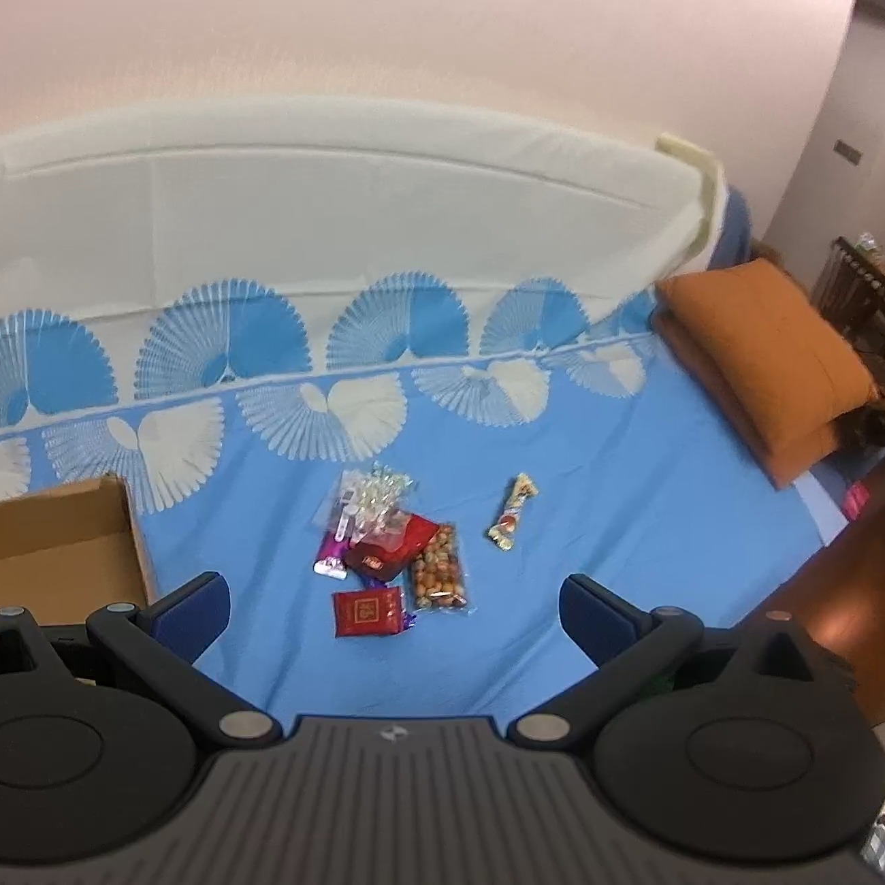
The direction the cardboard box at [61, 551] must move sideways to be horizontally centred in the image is right.
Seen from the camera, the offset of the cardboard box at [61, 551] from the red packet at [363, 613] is 14.8 inches to the left, 2.5 inches up and 1.9 inches back.
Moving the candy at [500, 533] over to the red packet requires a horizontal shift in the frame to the left.
